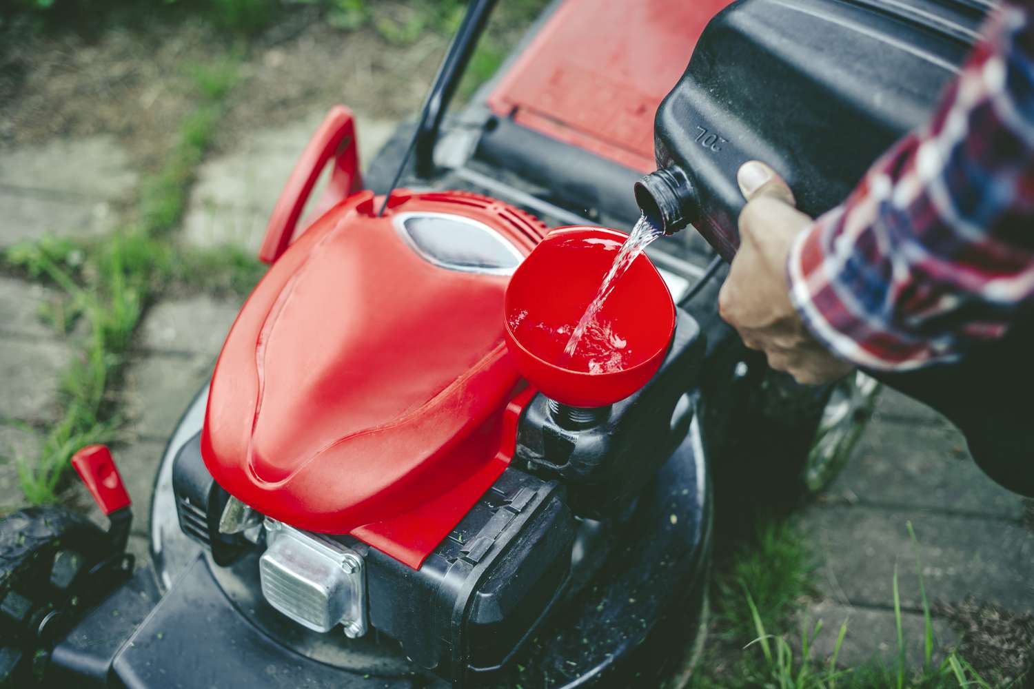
In the real scene, the spot at pixel 658,53 and the red mower handle grip at 308,176 are separated by 35.4 cm, point to point.
In the real scene, the shirt cuff at 842,307 and the red mower engine cover at 376,371 are separated by 32.7 cm, point to point.
In the real scene, the red plastic funnel at 566,302 and the spot at pixel 1025,117 are separated by 35.1 cm, point to point.
